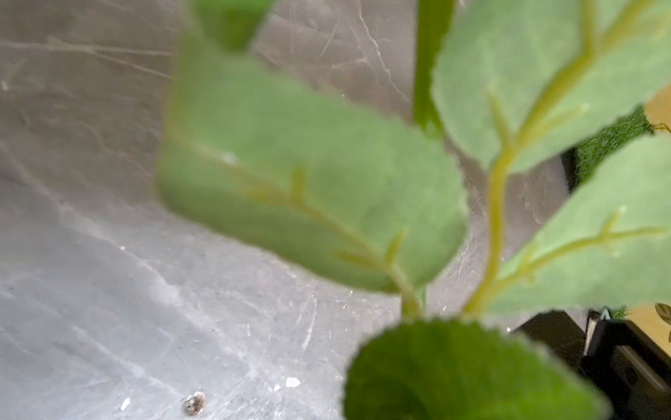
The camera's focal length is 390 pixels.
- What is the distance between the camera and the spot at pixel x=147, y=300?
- approx. 19.4 centimetres
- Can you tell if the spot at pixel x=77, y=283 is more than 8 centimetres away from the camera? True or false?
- true
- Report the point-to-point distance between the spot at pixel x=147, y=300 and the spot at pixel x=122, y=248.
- approx. 2.4 centimetres
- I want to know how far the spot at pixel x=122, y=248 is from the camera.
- approx. 18.9 centimetres
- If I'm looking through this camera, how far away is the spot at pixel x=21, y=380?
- approx. 17.3 centimetres
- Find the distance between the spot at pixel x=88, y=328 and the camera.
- approx. 18.3 centimetres
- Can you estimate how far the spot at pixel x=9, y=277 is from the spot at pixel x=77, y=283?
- approx. 2.0 centimetres
